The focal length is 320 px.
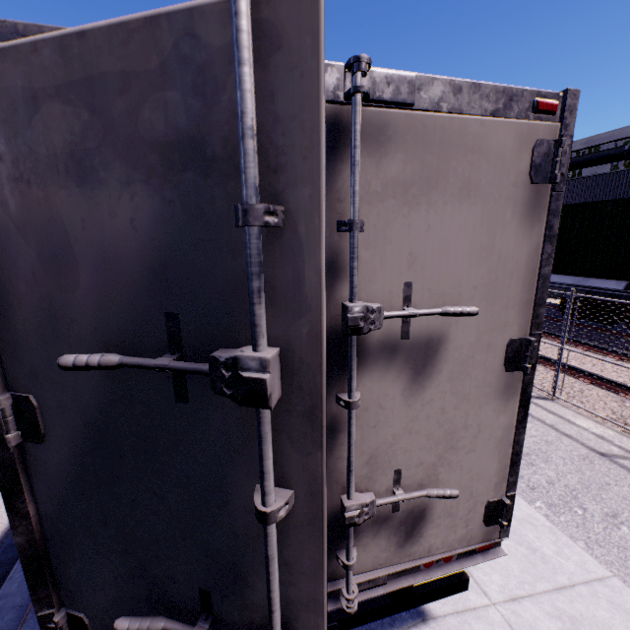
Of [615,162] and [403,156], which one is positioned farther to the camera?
[615,162]

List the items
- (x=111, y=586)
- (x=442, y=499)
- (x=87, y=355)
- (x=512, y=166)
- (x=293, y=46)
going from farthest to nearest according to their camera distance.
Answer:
(x=442, y=499)
(x=512, y=166)
(x=111, y=586)
(x=87, y=355)
(x=293, y=46)

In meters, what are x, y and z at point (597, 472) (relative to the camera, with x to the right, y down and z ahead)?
(3.97, 2.22, 4.43)

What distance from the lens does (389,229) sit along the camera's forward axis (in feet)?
4.95

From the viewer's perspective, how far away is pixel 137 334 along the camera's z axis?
1017 mm

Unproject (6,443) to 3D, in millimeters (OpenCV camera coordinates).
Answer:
(-1202, 500, 1227)

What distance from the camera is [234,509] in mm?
1086

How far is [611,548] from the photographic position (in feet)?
11.8

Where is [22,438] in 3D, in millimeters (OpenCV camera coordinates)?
(-1172, 494, 1261)

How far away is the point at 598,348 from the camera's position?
828cm

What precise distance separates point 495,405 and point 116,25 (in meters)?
2.32

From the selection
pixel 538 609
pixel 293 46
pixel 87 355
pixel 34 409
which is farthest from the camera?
pixel 538 609

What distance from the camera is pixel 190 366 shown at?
0.91 meters

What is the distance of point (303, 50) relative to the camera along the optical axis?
2.36 ft

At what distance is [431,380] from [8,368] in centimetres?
191

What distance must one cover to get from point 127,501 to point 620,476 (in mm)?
5961

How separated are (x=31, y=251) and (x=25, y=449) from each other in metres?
0.84

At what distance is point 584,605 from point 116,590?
11.8ft

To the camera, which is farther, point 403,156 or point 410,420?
point 410,420

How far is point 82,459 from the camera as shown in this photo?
1.22 metres

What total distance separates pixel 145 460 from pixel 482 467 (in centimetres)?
193

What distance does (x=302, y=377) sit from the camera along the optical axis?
907 mm
